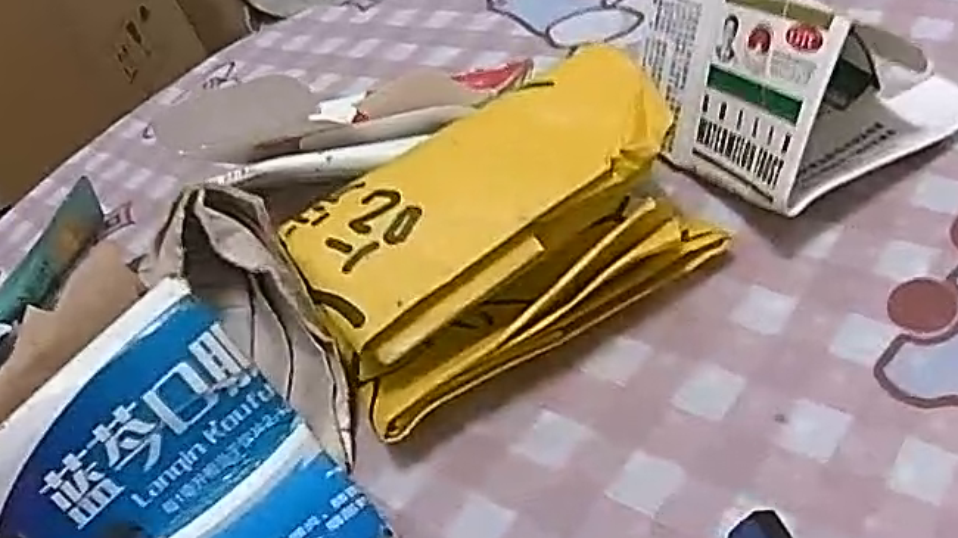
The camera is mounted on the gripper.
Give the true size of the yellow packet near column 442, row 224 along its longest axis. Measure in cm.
8.7
